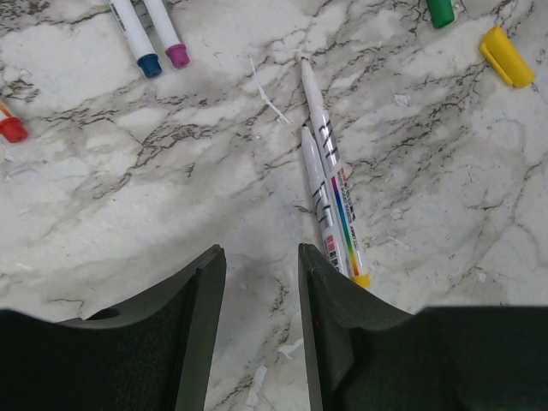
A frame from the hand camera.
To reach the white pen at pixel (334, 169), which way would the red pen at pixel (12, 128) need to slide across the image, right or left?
right
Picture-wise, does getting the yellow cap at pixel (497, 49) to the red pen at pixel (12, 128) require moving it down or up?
down
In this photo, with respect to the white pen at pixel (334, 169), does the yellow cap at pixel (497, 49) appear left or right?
right
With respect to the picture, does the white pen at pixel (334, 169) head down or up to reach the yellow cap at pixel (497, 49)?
up
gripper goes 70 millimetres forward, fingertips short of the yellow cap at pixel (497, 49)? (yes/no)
yes
